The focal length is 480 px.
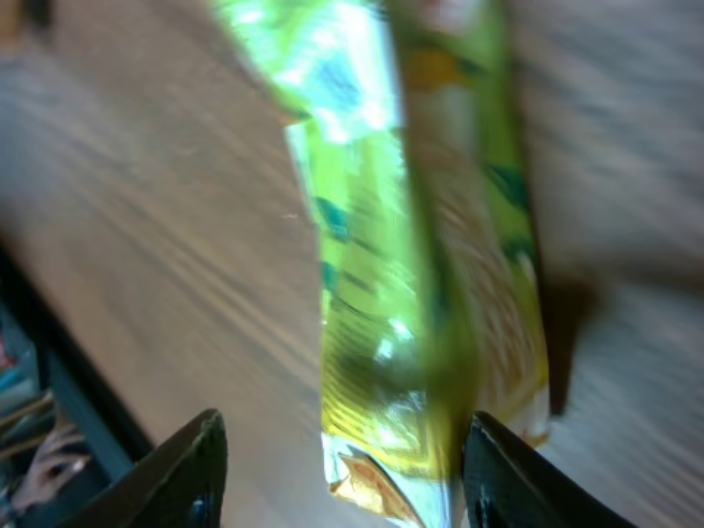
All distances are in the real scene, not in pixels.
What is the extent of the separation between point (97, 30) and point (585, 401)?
0.832ft

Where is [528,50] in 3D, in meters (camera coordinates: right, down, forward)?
(0.041, -0.050, 0.111)

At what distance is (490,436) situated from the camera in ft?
0.26

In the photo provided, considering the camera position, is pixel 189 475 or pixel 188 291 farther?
pixel 188 291

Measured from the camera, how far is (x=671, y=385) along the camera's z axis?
0.11m

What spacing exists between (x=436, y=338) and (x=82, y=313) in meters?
0.33

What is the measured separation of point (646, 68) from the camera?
9.8 centimetres

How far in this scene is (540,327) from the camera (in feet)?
0.41

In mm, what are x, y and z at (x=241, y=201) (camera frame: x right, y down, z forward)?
(-45, -25, 194)

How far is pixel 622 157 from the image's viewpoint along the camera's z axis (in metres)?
0.11

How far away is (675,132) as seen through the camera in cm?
9.8

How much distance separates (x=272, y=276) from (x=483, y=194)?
10.7cm

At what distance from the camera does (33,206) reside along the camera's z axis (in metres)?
0.35

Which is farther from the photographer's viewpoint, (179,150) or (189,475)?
(179,150)

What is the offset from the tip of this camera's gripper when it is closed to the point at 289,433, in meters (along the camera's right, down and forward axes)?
(-0.027, 0.045, 0.128)

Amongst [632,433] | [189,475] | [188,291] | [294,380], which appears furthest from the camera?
[188,291]

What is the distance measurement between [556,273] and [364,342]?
5.4cm

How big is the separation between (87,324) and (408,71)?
0.34 meters

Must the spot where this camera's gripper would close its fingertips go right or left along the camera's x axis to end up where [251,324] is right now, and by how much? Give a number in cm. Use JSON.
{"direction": "left", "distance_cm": 4.3}

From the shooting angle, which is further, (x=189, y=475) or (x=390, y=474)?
(x=390, y=474)

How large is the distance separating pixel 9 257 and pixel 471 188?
17.89 inches

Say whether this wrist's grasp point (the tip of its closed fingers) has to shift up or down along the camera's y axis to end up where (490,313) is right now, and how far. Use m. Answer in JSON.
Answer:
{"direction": "up", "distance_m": 0.023}

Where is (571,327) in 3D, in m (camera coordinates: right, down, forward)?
(0.057, 0.017, 0.124)

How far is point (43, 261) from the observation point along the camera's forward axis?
1.213ft

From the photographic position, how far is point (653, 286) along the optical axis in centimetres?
11.0

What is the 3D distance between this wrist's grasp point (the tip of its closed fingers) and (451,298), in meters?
0.04

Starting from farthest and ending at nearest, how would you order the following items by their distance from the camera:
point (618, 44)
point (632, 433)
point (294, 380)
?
point (294, 380), point (632, 433), point (618, 44)
